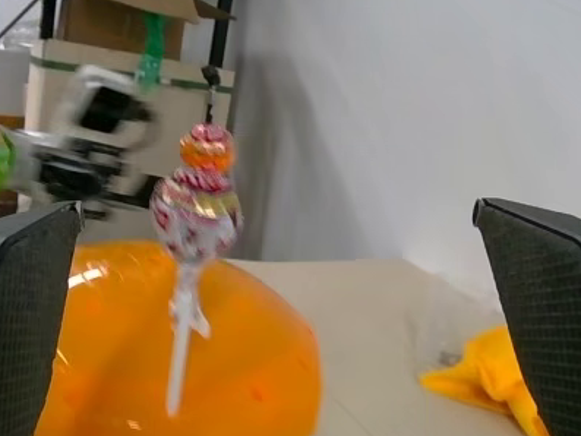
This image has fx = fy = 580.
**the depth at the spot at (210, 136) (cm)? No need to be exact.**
26 cm

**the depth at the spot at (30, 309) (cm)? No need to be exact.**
8 cm

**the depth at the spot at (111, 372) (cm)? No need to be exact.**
17 cm

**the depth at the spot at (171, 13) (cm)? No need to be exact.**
103 cm

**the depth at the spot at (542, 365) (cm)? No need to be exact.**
8 cm

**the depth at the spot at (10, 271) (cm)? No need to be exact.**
7 cm

